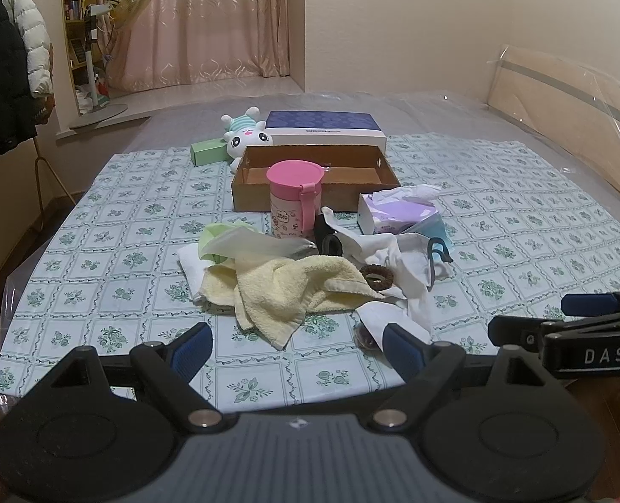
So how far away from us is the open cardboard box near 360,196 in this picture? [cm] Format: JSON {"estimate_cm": 59.0}
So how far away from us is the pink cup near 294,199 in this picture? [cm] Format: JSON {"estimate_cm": 47.9}
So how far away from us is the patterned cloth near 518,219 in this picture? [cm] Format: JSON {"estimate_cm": 64.5}
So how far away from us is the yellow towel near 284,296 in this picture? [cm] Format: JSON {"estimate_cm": 41.3}
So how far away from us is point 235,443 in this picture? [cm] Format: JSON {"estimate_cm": 5.2}
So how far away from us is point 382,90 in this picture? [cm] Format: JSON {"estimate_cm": 158.7}
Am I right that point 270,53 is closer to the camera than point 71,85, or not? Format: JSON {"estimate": false}
